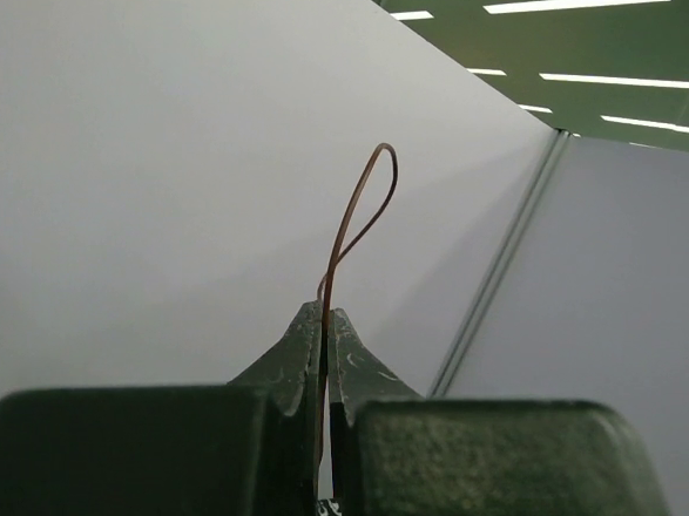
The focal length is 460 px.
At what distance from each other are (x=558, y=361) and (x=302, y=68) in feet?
2.34

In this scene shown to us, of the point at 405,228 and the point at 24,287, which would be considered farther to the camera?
the point at 405,228

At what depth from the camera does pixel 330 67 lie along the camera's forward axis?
0.65m

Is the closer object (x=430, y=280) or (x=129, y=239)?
(x=129, y=239)

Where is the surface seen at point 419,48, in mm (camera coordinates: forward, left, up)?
(712, -117, 326)

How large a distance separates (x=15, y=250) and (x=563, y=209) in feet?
3.07

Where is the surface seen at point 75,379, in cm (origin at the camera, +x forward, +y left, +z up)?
(61.7, 37.1, -16.8)

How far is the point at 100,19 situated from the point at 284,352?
0.53 m

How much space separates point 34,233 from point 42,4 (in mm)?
249

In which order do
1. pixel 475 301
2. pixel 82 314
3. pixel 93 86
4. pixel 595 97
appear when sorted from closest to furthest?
pixel 93 86 → pixel 82 314 → pixel 475 301 → pixel 595 97

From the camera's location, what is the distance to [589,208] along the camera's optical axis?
899mm

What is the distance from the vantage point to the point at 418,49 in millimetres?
711

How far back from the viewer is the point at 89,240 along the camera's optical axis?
0.56 meters

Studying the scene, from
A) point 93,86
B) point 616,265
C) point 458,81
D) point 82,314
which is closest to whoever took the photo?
point 93,86

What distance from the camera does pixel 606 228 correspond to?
870 mm

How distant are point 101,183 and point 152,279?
0.15 metres

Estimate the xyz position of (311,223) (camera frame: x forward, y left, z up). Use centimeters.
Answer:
(72.5, 5.2, 5.5)

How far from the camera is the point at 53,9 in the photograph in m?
0.46

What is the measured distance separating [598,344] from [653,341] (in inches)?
3.50

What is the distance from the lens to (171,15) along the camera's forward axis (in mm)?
521

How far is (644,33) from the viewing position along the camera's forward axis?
6.823ft

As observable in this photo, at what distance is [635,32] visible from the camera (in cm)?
207.8

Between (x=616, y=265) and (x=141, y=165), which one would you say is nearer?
(x=141, y=165)
